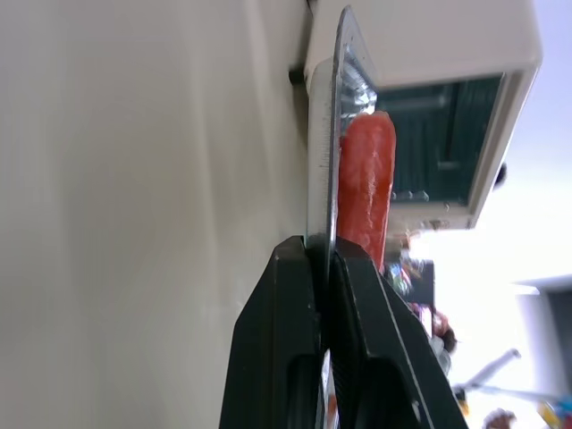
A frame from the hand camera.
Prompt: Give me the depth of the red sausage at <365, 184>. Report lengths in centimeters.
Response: 11.4

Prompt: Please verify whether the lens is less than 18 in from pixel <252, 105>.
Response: yes

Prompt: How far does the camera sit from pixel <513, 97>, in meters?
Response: 0.291

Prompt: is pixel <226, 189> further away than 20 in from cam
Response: no

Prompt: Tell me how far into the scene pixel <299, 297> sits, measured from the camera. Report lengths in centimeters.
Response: 6.6

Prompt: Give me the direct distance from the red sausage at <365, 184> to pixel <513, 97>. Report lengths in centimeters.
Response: 25.8

